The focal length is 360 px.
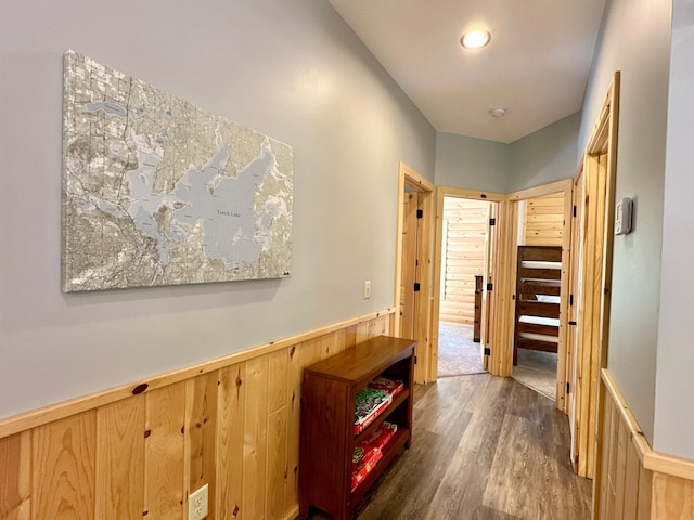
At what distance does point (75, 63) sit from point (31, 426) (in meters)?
0.88

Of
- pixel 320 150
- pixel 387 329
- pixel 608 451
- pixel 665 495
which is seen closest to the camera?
pixel 665 495

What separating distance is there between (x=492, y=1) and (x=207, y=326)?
2.05 m

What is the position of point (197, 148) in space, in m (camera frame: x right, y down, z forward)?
(-0.50, -0.37, 1.20)

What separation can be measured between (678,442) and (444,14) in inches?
81.4

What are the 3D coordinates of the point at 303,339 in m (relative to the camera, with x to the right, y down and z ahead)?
(-0.22, 0.40, 1.77)

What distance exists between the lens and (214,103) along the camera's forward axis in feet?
4.17

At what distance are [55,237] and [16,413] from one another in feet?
1.37

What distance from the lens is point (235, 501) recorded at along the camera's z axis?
144cm

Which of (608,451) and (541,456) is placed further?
(541,456)

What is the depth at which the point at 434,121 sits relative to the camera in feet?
11.4

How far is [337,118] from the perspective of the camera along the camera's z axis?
199 cm

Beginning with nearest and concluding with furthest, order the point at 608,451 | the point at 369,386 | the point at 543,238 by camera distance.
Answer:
1. the point at 608,451
2. the point at 369,386
3. the point at 543,238

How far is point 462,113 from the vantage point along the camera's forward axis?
3.22m

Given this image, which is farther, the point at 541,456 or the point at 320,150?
the point at 541,456

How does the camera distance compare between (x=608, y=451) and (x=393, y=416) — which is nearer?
(x=608, y=451)

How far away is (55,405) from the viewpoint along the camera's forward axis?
34.9 inches

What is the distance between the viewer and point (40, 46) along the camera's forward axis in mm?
843

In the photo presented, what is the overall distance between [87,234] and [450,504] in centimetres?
212

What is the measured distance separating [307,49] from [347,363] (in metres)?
1.61

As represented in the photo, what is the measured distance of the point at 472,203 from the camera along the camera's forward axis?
683 cm

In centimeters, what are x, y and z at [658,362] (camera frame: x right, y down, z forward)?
(75, 25, 86)

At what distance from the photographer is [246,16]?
1.39 metres
